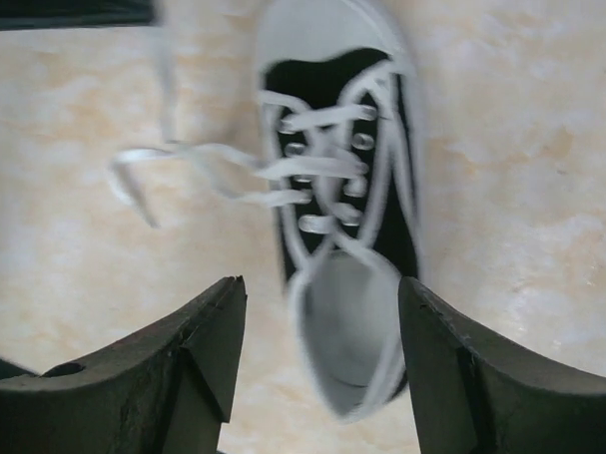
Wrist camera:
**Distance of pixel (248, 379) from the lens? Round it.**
32 cm

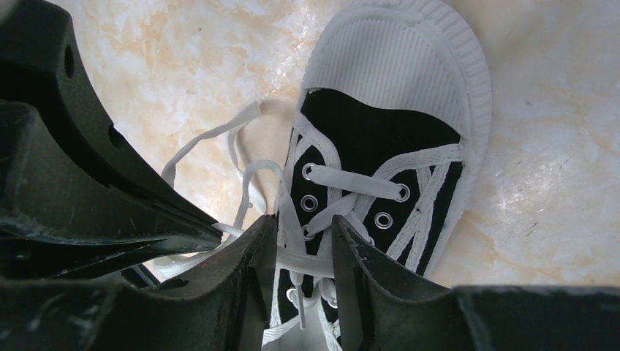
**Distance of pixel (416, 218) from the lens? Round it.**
14 cm

